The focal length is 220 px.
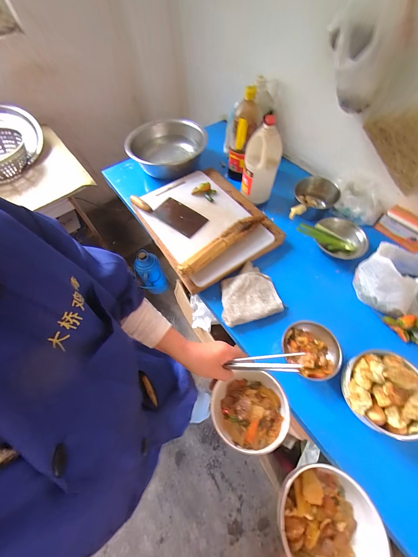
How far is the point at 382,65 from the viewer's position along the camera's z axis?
56.7cm

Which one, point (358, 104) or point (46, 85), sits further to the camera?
point (46, 85)

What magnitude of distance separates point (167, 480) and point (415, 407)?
108.5cm

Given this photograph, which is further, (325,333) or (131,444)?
(325,333)

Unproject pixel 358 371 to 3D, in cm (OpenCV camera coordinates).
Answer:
(34.9, 21.9, 51.7)

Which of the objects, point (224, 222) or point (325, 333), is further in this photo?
point (224, 222)

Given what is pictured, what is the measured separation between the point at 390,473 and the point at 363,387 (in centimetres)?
21.4

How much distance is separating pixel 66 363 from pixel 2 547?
11.8cm

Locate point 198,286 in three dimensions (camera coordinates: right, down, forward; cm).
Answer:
(-3.1, 2.5, 66.0)

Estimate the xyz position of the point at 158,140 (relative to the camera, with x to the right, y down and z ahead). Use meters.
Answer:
(-0.226, -0.625, 0.999)

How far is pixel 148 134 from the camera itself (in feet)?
3.311

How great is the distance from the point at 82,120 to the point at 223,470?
2162 mm

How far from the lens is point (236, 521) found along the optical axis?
3.155ft

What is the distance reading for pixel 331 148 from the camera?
0.860 m

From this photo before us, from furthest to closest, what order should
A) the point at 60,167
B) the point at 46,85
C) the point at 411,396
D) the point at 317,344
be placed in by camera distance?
the point at 46,85, the point at 60,167, the point at 317,344, the point at 411,396

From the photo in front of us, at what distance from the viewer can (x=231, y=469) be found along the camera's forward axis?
1048 mm

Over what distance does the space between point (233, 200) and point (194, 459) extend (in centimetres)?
120.5

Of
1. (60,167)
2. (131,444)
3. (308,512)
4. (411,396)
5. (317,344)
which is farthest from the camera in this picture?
(60,167)

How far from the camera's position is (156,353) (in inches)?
23.02

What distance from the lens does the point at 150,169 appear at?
3.049 ft

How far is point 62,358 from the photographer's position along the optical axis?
216 millimetres

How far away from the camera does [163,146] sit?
39.40 inches

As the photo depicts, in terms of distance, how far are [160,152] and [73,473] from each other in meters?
1.124
